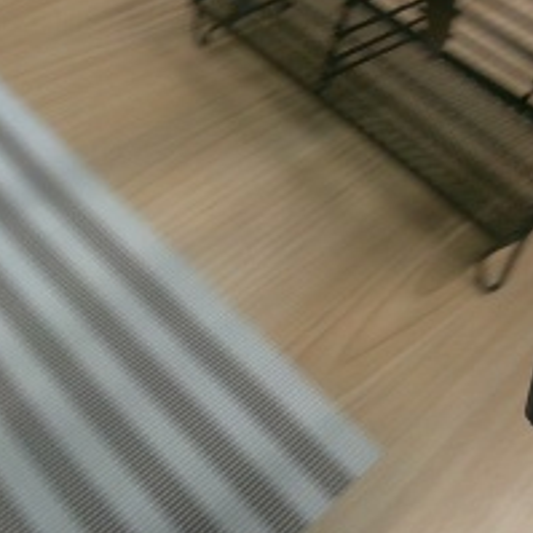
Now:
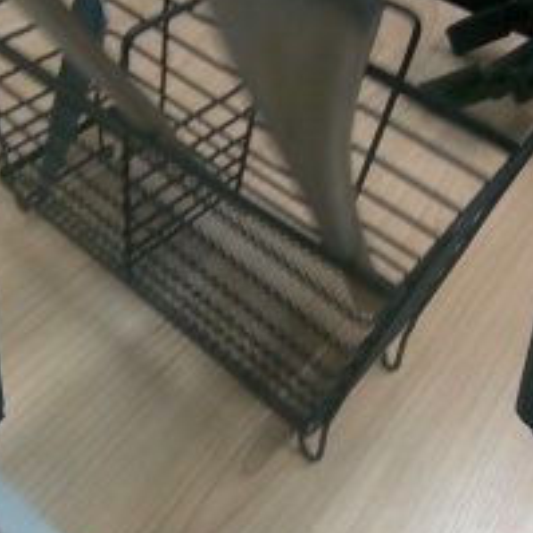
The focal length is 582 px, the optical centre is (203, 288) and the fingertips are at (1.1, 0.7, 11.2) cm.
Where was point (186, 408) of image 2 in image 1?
[363, 227]
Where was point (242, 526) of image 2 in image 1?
[417, 336]
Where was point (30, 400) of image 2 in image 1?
[209, 201]
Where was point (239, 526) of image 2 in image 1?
[414, 335]
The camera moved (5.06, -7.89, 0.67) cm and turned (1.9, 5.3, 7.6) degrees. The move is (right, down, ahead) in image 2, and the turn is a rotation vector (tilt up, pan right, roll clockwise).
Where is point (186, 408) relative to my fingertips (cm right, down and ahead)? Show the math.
Match in image 1: (363, 227)
Lens distortion: small
Without the rotation = (363, 227) rotated by (-1.9, -5.3, -7.6) degrees = (298, 231)
Shift in y = 231 − 408 = -177 px
Pixels from centre = 231 − 288 = -57 px
Depth = (focal length × move down − pixels from centre × move ahead) ÷ shift = (582 × (-7.89) − (-57) × 0.67) ÷ (-177) = (-4591.98 − (-38.19)) ÷ (-177) = -4553.79 ÷ (-177) = 25.7 cm
Right of the camera = (x − centre x) × depth ÷ focal length = (186 − 203) × 25.7 ÷ 582 = -0.8 cm
Down from the camera = (y − centre y) × depth ÷ focal length = (408 − 288) × 25.7 ÷ 582 = 5.3 cm
From the fingertips = (right, down, depth) − fingertips = (-0.8, 5.3, 25.7) − (1.1, 0.7, 11.2) = (-1.9, 4.6, 14.5) cm
Would closing now pinch that exact spot? no
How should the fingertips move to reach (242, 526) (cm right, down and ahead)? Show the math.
Match in image 1: (417, 336)
Lens distortion: small
Without the rotation = (417, 336) rotated by (-1.9, -5.3, -7.6) degrees = (364, 329)
Shift in y = 329 − 526 = -197 px
Pixels from centre = 329 − 288 = 41 px
Depth = (focal length × move down − pixels from centre × move ahead) ÷ shift = (582 × (-7.89) − 41 × 0.67) ÷ (-197) = (-4591.98 − 27.47) ÷ (-197) = -4619.45 ÷ (-197) = 23.4 cm
Right of the camera = (x − centre x) × depth ÷ focal length = (242 − 203) × 23.4 ÷ 582 = 1.6 cm
Down from the camera = (y − centre y) × depth ÷ focal length = (526 − 288) × 23.4 ÷ 582 = 9.6 cm
From the fingertips = (right, down, depth) − fingertips = (1.6, 9.6, 23.4) − (1.1, 0.7, 11.2) = (0.5, 8.9, 12.2) cm
Would closing now pinch that exact spot? no
